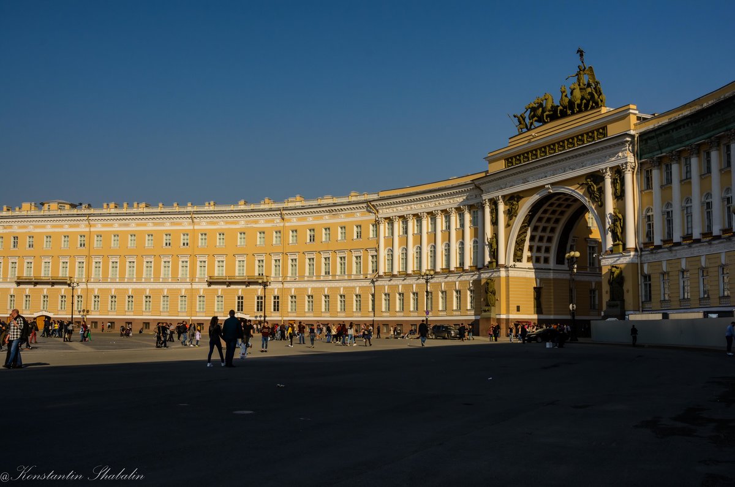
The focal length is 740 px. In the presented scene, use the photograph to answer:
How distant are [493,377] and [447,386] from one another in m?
2.87

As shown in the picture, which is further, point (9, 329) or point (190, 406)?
point (9, 329)

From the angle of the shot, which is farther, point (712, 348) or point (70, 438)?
point (712, 348)

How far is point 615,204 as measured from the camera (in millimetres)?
53250

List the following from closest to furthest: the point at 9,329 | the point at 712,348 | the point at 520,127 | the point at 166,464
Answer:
the point at 166,464 → the point at 9,329 → the point at 712,348 → the point at 520,127

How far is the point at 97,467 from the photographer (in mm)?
8164

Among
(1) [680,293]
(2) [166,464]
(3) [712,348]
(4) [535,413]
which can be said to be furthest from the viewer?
(1) [680,293]

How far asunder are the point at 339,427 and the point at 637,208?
149 feet

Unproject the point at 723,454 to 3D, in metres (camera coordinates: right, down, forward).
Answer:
(4.43, 2.62, 9.19)

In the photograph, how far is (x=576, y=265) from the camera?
68.8 meters

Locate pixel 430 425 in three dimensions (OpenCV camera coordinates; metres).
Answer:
(0.98, 2.83, 11.52)

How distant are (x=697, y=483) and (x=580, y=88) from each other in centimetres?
5452

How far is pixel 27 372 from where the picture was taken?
70.3ft

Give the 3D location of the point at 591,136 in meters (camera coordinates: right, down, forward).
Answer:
(16.81, -8.05, 55.50)

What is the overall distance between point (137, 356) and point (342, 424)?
22201 millimetres

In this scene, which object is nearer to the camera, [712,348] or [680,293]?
[712,348]

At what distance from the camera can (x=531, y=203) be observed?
62.0 meters

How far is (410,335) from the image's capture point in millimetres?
71750

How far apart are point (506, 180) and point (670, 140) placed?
57.7 ft

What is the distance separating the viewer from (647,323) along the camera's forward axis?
145 ft

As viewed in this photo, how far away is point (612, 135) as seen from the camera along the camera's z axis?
5278 centimetres

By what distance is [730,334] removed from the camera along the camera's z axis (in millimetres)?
31953

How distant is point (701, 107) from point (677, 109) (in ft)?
7.20
